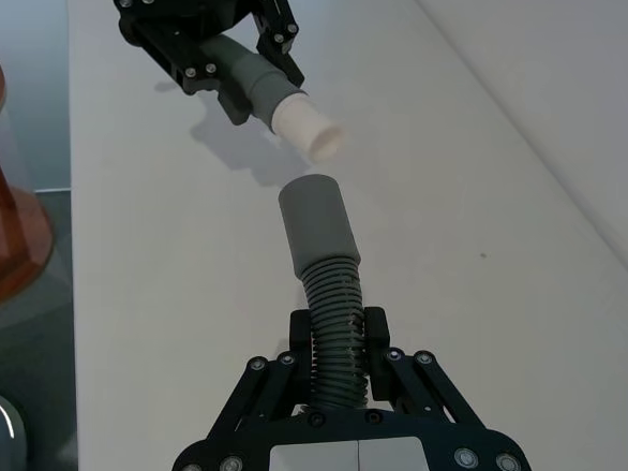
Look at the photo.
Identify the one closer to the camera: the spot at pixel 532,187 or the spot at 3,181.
The spot at pixel 532,187, I think.
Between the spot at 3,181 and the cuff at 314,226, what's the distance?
Somewhere around 117.3 cm.
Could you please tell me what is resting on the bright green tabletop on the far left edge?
The tabletop is actually white, not green.
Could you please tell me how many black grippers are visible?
There are two black grippers in view.
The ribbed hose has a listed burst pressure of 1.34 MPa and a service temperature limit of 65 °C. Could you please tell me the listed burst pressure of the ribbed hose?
The listed burst pressure of the ribbed hose is 1.34 MPa.
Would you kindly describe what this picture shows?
Over a white surface, one black gripper holds a ribbed grey hose with a smooth end while another holds a grey piece with a white tubular tip facing it.
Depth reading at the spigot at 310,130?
Its depth is about 19.9 cm.
